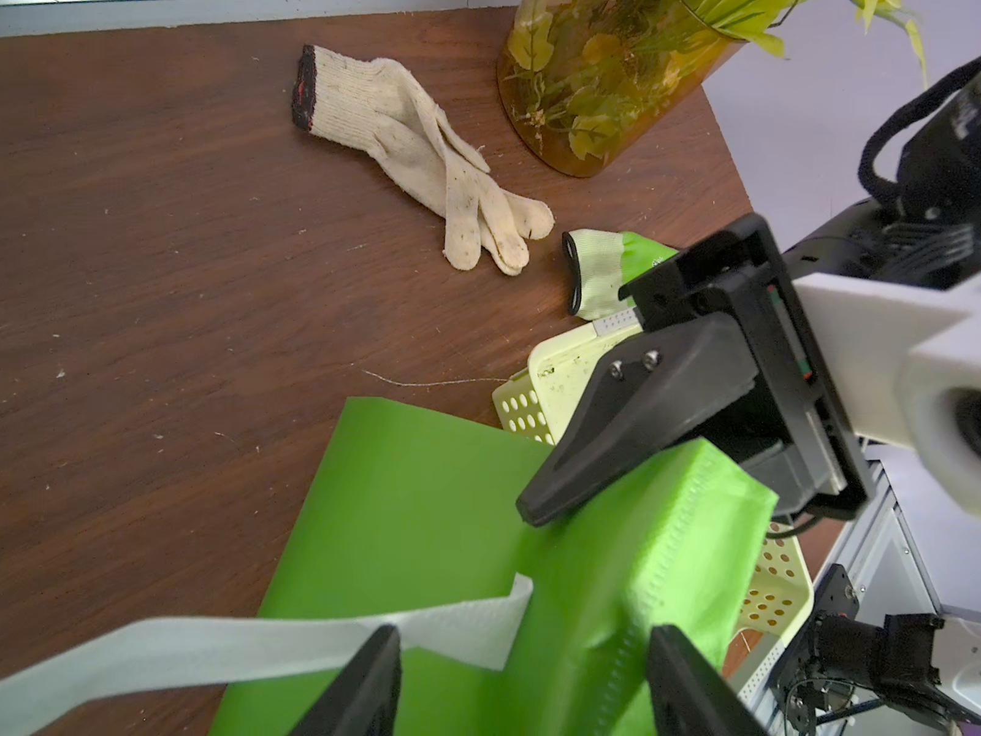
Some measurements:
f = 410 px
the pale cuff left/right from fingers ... 8 cm right
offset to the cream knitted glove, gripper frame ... 8 cm left; 11 cm up; 31 cm forward
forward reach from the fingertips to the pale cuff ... 35 cm
